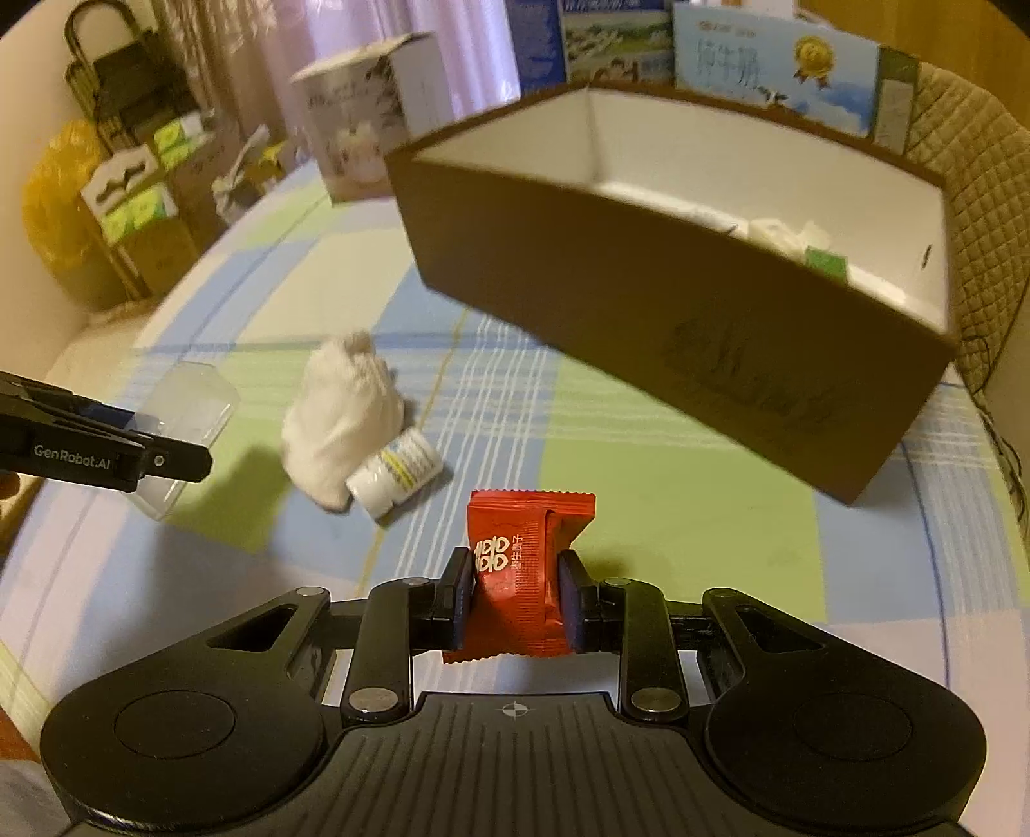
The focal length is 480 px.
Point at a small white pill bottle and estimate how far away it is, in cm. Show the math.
Location: (396, 477)
Edges: (359, 503), (431, 445)
Span in pixels = √((431 - 359)² + (503 - 445)²) = 92 px
Real span ≈ 4.7 cm
Distance = focal length × real span / span in pixels = 480 × 4.7 / 92 = 24.5 cm
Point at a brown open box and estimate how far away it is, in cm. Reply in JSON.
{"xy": [676, 321], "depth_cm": 21.5}
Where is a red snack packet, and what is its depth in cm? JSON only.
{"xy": [517, 566], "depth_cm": 13.2}
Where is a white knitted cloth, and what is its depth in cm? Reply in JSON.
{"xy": [340, 413], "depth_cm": 24.1}
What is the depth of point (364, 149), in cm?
44.0
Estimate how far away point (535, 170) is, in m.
0.385
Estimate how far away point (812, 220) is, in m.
0.318
